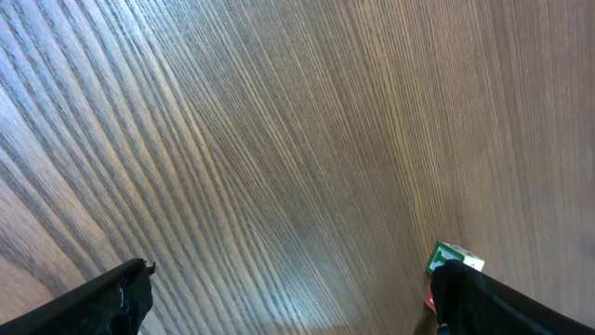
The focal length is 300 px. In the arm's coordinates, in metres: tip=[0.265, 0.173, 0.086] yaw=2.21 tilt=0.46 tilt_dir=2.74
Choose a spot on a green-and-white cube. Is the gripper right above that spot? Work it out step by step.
Green-and-white cube: pixel (447, 251)
Spot straight below the gripper: (231, 188)
Gap right in the image ≈ 0.184 m
Gap up in the image ≈ -0.077 m
Image right, in the arm's axes = (cos(yaw), sin(yaw)) = (cos(2.21), sin(2.21)) = (-0.597, 0.803)
Image up, in the arm's axes = (-sin(yaw), cos(yaw)) = (-0.803, -0.597)
Move = gap right · image right + gap up · image up = 0.184 · (-0.597, 0.803) + (-0.077) · (-0.803, -0.597) = (-0.048, 0.194) m
New position = tip + move = (0.265, 0.173) + (-0.048, 0.194) = (0.217, 0.367) m
Length of the move = √((-0.048)² + 0.194²) = 0.200 m
Lined up (within 0.02 m)? 0.200 ≥ 0.02, so no
